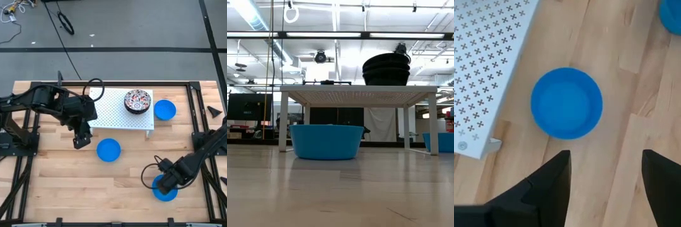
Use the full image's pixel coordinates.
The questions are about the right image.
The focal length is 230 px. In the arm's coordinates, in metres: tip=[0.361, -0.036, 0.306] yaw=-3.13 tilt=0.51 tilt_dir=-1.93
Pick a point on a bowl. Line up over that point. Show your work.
Bowl: at (566, 102)
Going straight down, the gripper lands at: (559, 154)
Error right in the image ≈ 0.010 m
Error up in the image ≈ 0.096 m
Image right, in the arm's axes = (cos(yaw), sin(yaw)) = (cos(-3.13), sin(-3.13)) = (-1.000, -0.012)
Image up, in the arm's axes = (-sin(yaw), cos(yaw)) = (0.012, -1.000)
Move = error right · image right + error up · image up = 0.010 · (-1.000, -0.012) + 0.096 · (0.012, -1.000) = (-0.009, -0.096) m
Goal = tip + move = (0.361, -0.036) + (-0.009, -0.096) = (0.352, -0.132) m
Length of the move = √((-0.009)² + (-0.096)²) = 0.096 m
Already lined up (within 0.02 m)? 0.096 ≥ 0.02, so no
